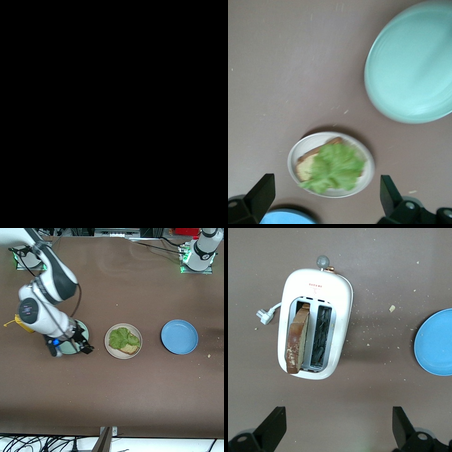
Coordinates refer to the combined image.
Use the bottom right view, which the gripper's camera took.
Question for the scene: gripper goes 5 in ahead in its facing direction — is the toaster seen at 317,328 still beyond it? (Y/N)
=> Y
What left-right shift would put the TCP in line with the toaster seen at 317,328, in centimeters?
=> 5.9 cm left
